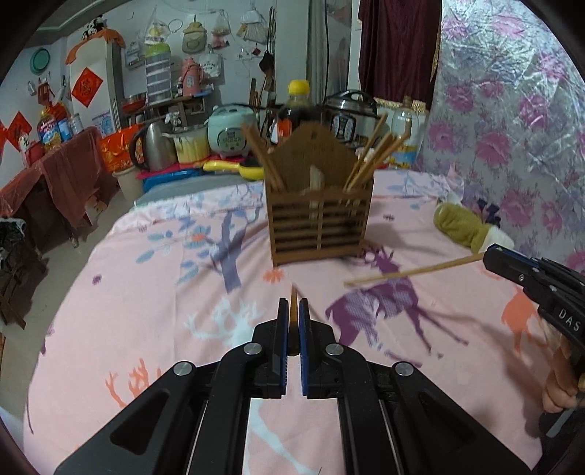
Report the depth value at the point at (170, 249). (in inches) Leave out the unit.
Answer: 14.4
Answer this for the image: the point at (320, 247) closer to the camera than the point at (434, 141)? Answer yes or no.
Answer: yes
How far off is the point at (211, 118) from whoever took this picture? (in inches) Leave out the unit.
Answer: 29.8
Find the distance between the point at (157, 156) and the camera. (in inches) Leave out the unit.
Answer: 30.7
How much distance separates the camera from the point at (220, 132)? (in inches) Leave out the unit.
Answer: 29.9
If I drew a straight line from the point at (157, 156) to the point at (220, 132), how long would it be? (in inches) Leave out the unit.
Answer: 12.1
